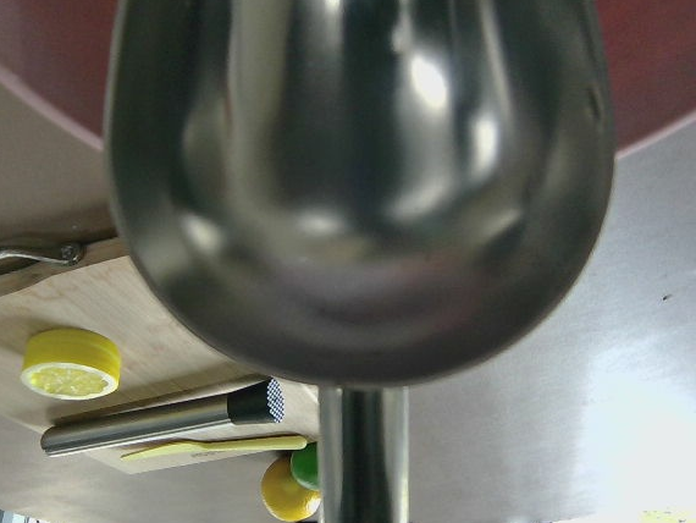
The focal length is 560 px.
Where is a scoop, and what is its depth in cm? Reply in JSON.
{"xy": [360, 143], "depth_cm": 10.5}
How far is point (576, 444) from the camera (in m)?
0.662
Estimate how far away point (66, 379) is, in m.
0.360
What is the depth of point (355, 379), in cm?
10.9
